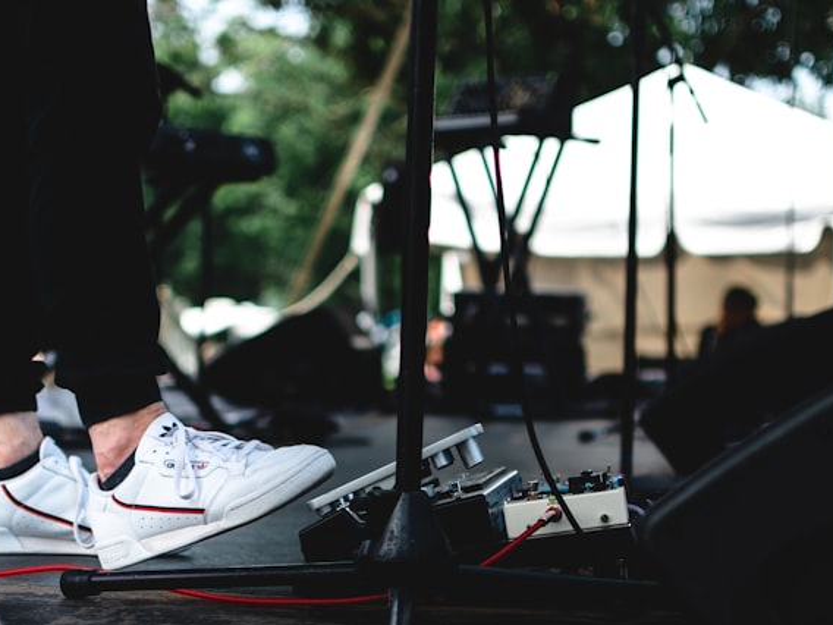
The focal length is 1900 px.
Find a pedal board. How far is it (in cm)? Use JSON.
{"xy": [475, 509], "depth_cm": 262.3}
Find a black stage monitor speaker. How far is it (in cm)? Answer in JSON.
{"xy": [761, 380], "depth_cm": 332.3}
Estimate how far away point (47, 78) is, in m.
2.60
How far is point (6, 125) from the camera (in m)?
2.80
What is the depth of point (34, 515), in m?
2.83
